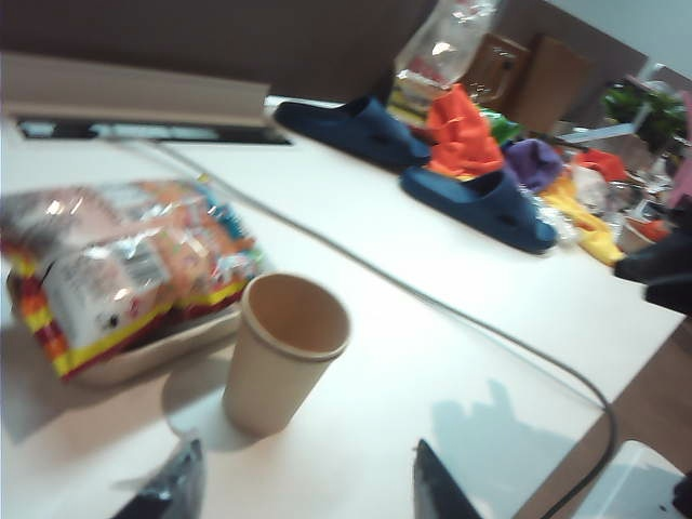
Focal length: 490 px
The scene depth at the surface at 174,258 is 0.324m.
The nearer to the camera, of the surface at 110,464 and the surface at 479,144, is the surface at 110,464.
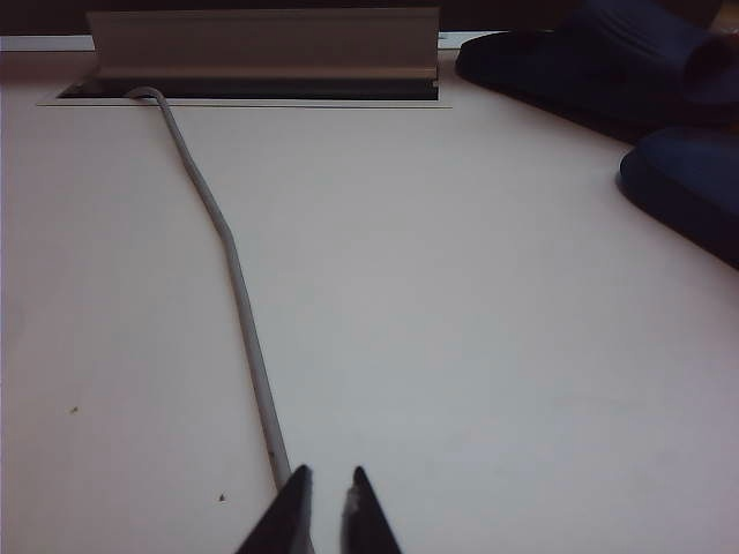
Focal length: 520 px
The scene depth at the surface at 280,362 is 0.254m.
The nearer to the camera, of the surface at 636,359 and the surface at 639,87, is the surface at 636,359.
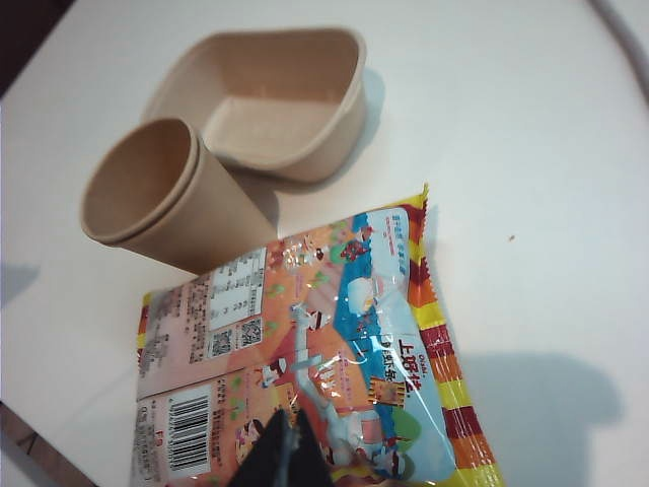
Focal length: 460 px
The scene depth at the surface at 203,258 is 0.260m.
The nearer to the camera, of the surface at 116,32 and the surface at 42,191, is the surface at 42,191.
